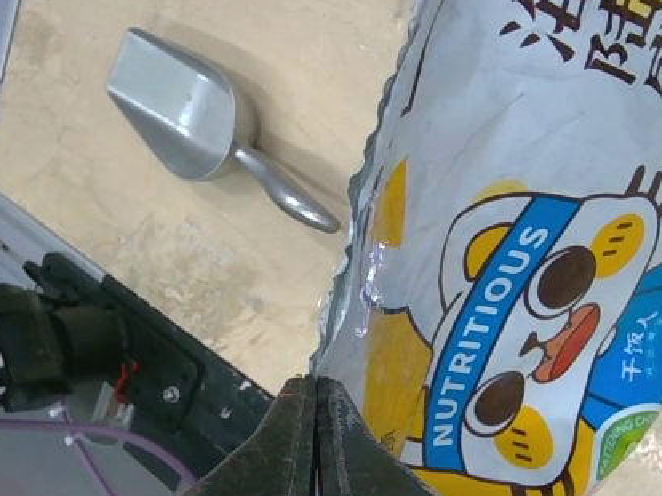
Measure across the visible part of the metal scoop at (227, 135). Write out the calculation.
Real size ≈ 6.9 cm
Endpoints: (184, 179), (253, 110)
Apparent size = sqrt((253 - 184)^2 + (179 - 110)^2) = 98 px
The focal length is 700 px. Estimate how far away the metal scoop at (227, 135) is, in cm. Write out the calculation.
Distance = focal length * real size / apparent size = 700 * 6.9 / 98 = 49.3 cm
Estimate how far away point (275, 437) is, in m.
0.108
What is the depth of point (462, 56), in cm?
15.8
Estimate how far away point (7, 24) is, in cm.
64.3
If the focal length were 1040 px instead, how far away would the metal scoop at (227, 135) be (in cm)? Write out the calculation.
Distance = focal length * real size / apparent size = 1040 * 6.9 / 98 = 73.2 cm
